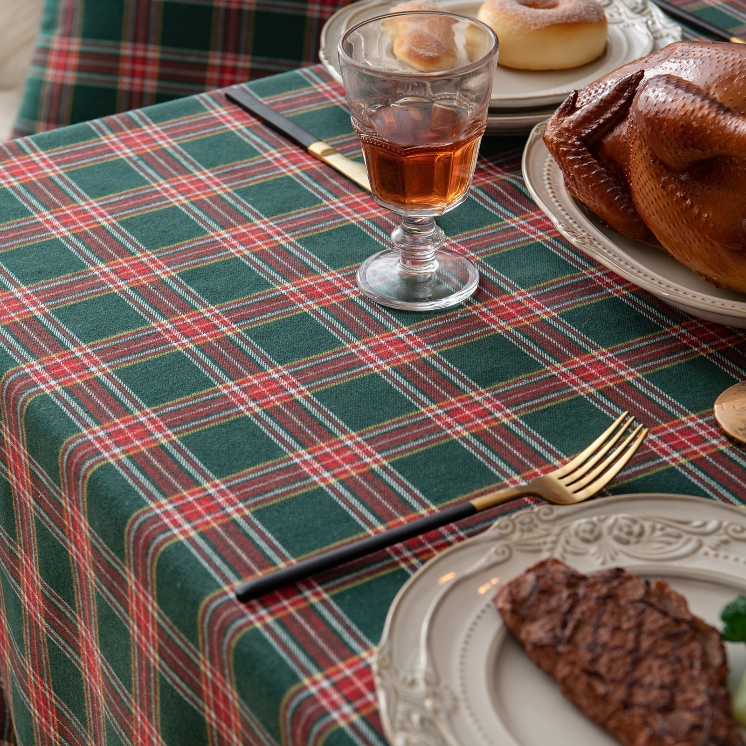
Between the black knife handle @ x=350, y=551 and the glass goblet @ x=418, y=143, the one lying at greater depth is the glass goblet.
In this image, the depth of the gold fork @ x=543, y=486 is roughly 62.9 centimeters.
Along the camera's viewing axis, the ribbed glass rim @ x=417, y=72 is 70.7 centimeters out.
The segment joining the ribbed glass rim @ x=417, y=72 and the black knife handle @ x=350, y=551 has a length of 25.2 centimeters.
